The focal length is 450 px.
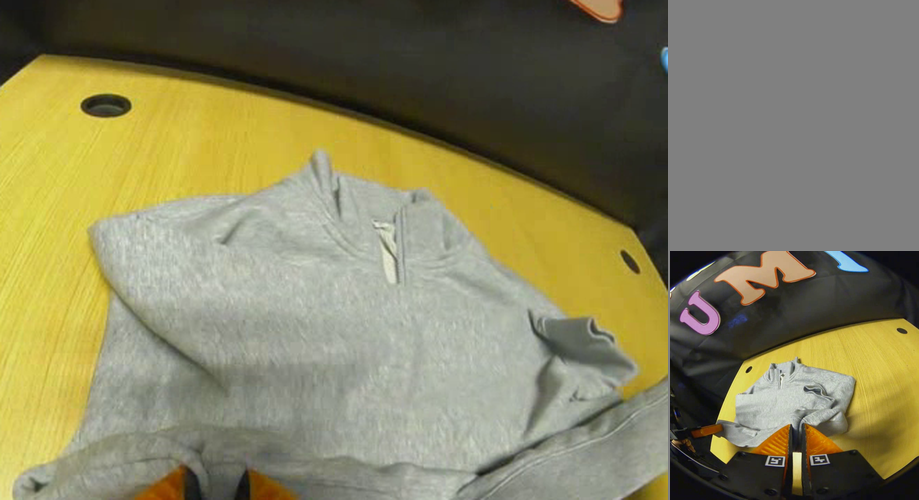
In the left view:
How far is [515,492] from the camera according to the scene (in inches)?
8.47

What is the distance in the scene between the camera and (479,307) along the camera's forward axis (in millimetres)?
353

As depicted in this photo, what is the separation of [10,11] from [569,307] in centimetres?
71.7

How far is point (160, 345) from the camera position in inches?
8.94

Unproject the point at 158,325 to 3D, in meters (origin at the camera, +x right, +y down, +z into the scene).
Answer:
(-0.096, 0.047, 0.227)

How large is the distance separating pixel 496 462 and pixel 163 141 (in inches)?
16.33

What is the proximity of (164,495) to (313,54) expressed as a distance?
48.6 centimetres

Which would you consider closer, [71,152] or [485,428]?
[485,428]

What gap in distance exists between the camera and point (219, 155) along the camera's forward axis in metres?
0.408

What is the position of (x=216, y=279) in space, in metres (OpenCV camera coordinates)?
(-0.071, 0.020, 0.260)

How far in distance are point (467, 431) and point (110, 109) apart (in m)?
0.467

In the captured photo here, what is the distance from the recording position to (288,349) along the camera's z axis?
0.814 feet

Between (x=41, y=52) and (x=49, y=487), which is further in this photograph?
(x=41, y=52)

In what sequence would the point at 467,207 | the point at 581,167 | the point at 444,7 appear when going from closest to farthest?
the point at 444,7, the point at 467,207, the point at 581,167

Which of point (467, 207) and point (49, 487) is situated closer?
point (49, 487)

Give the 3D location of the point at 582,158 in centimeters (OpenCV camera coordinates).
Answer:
(38.7, -16.2, 59.1)

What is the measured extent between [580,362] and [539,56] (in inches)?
14.89

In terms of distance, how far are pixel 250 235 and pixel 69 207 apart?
146 millimetres

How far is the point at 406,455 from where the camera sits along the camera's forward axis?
22.7 centimetres

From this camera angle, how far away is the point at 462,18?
1.387ft

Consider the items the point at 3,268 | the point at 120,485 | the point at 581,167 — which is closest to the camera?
the point at 120,485

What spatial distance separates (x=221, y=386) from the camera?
220 millimetres

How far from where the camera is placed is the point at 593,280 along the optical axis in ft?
1.838
